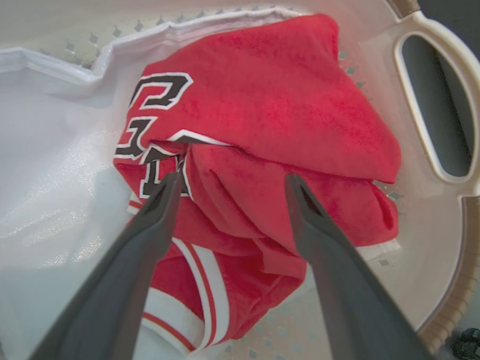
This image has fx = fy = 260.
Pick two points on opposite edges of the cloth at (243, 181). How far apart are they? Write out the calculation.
Real size ≈ 17.5 cm
Opposite edges: (176, 51), (297, 286)
Apparent size = √((297 − 176)² + (286 − 51)²) = 264 px
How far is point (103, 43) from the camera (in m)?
0.130
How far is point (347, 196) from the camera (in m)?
0.170
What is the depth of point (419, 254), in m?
0.177
